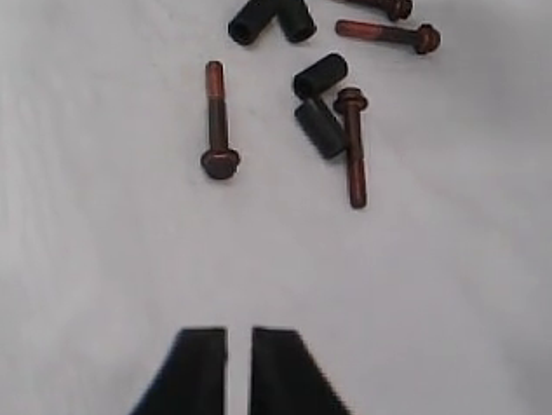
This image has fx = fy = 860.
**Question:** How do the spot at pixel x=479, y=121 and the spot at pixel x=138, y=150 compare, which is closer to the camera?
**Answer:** the spot at pixel x=138, y=150

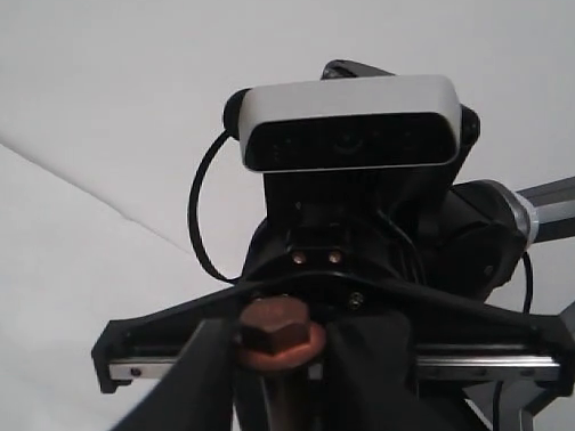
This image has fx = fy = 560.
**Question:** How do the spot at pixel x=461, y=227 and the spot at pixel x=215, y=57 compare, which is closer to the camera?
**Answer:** the spot at pixel x=461, y=227

